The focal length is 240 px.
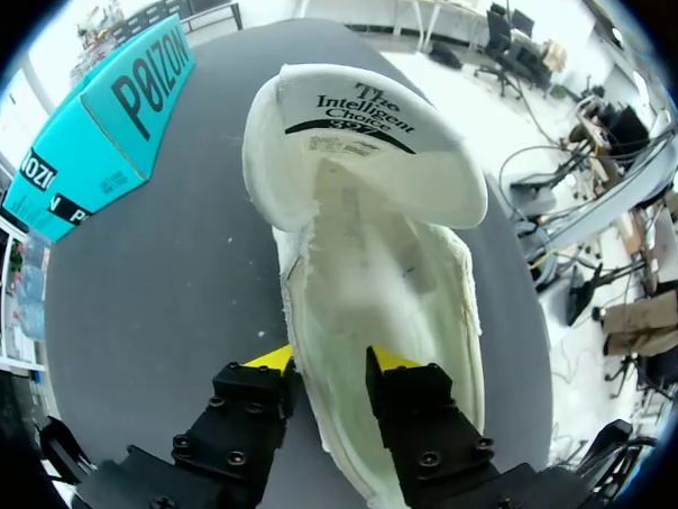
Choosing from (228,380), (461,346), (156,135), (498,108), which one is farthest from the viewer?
(498,108)

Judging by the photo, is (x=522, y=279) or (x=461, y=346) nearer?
(x=461, y=346)

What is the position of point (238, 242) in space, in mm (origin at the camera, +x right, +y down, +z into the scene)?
(-86, -11, 191)

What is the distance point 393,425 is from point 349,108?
11.1 cm

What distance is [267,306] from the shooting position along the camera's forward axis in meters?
0.174

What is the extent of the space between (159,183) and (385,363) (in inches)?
11.50

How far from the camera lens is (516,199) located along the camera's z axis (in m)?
0.741

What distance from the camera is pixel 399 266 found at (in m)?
0.161

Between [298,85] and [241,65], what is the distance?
16.27 inches

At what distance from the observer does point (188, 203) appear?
204mm

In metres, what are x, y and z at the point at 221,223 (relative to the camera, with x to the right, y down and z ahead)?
(-0.107, -0.029, 0.197)

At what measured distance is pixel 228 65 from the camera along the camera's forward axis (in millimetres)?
313

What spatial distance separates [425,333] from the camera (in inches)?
5.77

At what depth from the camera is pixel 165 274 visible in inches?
7.01

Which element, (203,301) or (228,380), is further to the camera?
(203,301)

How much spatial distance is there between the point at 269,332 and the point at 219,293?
0.054m

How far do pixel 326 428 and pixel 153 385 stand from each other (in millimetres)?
167

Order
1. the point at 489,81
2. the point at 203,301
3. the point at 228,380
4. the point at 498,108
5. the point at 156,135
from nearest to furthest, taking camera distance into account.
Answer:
the point at 228,380, the point at 203,301, the point at 156,135, the point at 498,108, the point at 489,81

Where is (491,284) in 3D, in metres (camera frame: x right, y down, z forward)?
(0.142, 0.028, 0.187)

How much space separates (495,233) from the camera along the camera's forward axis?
0.206 metres

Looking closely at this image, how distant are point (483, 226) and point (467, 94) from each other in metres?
2.244

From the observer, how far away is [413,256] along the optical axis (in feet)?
0.524
